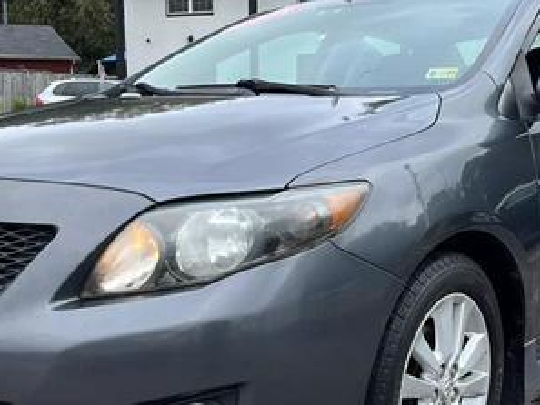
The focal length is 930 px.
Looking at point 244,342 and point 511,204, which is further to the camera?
point 511,204

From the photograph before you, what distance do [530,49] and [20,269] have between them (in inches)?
75.4

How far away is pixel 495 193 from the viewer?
267cm

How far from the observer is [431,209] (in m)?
2.43

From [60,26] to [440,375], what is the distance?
47.7m

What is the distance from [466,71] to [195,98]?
34.3 inches

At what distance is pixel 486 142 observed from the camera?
2.73 meters

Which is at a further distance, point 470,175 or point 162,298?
point 470,175

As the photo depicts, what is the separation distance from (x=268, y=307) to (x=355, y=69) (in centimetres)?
140

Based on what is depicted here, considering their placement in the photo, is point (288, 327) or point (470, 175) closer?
point (288, 327)

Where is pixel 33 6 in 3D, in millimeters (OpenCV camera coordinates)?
(-12112, -10057, 47687)

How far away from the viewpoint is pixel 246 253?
2122 millimetres

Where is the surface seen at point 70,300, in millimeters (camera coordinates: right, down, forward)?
(-453, 223, 2106)

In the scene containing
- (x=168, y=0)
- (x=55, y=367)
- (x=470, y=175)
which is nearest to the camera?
(x=55, y=367)

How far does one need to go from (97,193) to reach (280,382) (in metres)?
0.63

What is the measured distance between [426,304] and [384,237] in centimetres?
25

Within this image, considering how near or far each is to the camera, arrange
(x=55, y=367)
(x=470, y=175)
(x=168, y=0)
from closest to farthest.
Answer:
(x=55, y=367) < (x=470, y=175) < (x=168, y=0)

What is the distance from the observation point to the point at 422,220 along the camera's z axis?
239 centimetres

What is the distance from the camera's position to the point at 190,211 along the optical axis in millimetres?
2169

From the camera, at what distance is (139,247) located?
2.14m

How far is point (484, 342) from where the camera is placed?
2711mm

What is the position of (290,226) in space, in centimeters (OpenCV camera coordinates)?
(5, 5, 216)

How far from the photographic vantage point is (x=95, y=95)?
3602 millimetres
